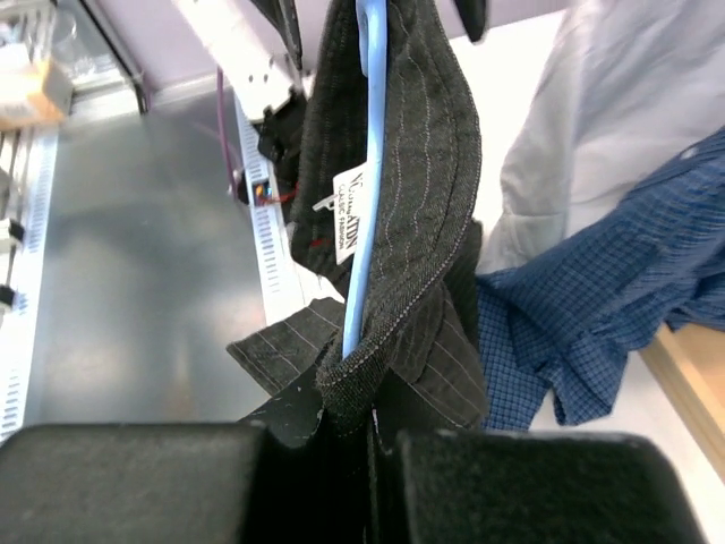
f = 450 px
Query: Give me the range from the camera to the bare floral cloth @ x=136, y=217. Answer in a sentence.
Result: I don't see the bare floral cloth anywhere in the frame.
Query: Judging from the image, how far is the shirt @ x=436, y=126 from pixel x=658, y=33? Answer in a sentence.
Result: A straight line from the shirt @ x=436, y=126 to pixel x=658, y=33 would be 39.8 cm long.
